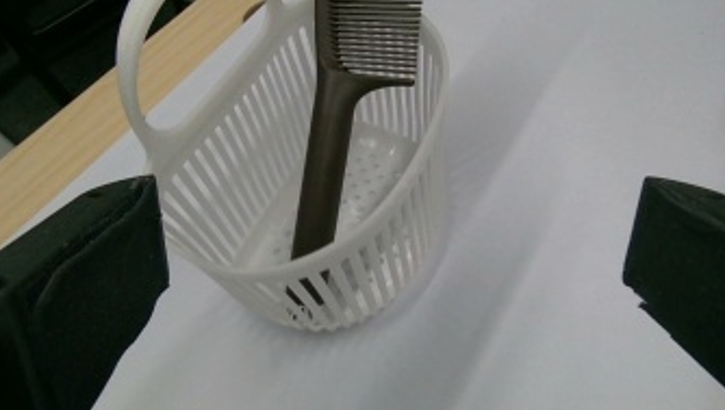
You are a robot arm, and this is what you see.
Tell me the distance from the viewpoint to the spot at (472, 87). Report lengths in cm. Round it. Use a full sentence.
Measured from the camera, the spot at (472, 87) is 30 centimeters away.
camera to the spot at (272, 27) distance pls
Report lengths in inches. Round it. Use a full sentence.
The spot at (272, 27) has a depth from the camera of 8 inches.
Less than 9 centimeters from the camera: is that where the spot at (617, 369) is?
no
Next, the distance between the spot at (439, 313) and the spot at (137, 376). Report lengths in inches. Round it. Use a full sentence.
In the real scene, the spot at (439, 313) and the spot at (137, 376) are separated by 6 inches, point to point.
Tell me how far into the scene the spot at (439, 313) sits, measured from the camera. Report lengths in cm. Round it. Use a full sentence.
The estimated depth of the spot at (439, 313) from the camera is 22 centimeters.
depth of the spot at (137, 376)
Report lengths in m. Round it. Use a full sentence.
Along the camera's viewing axis, the spot at (137, 376) is 0.23 meters out.
